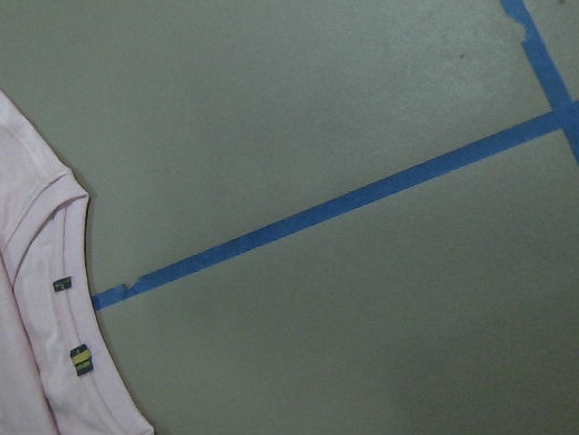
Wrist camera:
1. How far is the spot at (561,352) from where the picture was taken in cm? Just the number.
23.9
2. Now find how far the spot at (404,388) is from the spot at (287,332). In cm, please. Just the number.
6.8
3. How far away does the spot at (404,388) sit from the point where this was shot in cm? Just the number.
25.9
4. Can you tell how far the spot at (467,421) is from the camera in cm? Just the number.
24.7
